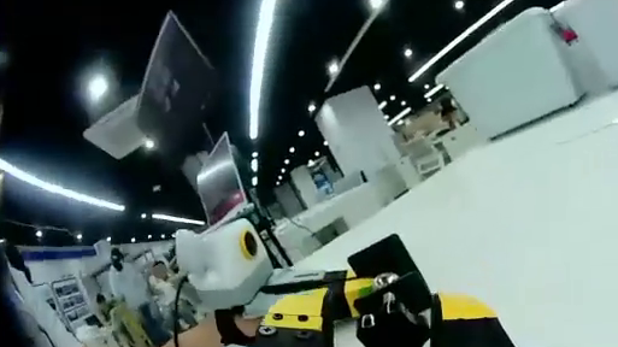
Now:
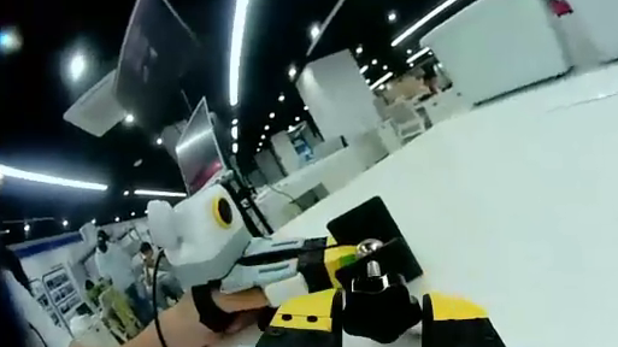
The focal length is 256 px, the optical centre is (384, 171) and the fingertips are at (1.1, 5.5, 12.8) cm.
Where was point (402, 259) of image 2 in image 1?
[416, 292]
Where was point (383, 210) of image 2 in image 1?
[400, 246]
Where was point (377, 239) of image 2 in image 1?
[394, 272]
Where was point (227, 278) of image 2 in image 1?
[250, 305]
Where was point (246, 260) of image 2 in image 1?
[268, 289]
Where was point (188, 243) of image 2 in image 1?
[214, 271]
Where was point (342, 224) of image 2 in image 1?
[361, 259]
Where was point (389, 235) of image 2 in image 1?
[405, 269]
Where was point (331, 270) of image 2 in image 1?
[351, 300]
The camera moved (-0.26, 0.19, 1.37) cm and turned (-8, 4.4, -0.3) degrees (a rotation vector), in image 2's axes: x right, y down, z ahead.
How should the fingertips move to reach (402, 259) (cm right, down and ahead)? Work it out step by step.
Same point in image 1: (416, 292)
Lens distortion: too large to triangulate
Depth by eye ≈ 16.0 cm
Right of the camera ≈ 1.2 cm
Down from the camera ≈ 5.8 cm
Offset = (right, down, depth) - fingertips = (1.2, 5.8, 16.0) - (1.1, 5.5, 12.8) = (0.1, 0.3, 3.2) cm
Between the fingers? no
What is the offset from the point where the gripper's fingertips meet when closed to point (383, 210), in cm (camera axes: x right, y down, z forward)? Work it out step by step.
Same point in image 1: (400, 246)
Lens distortion: small
With the camera's turn undone = (400, 246) rotated by (8, -4.4, 0.3) degrees = (380, 208)
Shift in x = 380 - 383 = -3 px, too small to triangulate
Depth by eye ≈ 20.4 cm
Right of the camera = (x - centre x) · depth / focal length = (383 - 384) · 20.4 / 256 = -0.1 cm
Down from the camera = (y - centre y) · depth / focal length = (210 - 171) · 20.4 / 256 = 3.1 cm
Offset = (right, down, depth) - fingertips = (-0.1, 3.1, 20.4) - (1.1, 5.5, 12.8) = (-1.2, -2.4, 7.6) cm
Between the fingers? no
